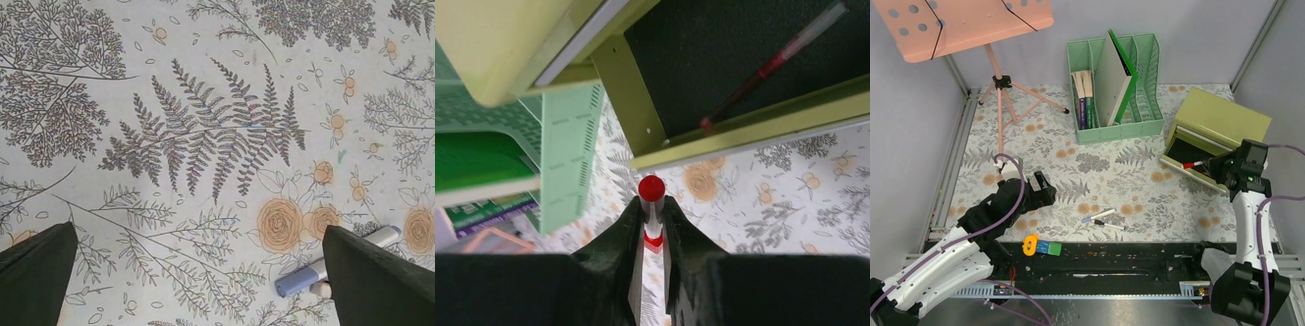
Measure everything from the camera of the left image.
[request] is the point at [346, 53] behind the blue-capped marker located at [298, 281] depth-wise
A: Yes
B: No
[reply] A: Yes
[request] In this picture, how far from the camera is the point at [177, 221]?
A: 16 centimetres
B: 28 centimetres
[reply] B: 28 centimetres
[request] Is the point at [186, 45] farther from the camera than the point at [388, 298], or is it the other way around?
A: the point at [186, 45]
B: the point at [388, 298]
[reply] A: the point at [186, 45]
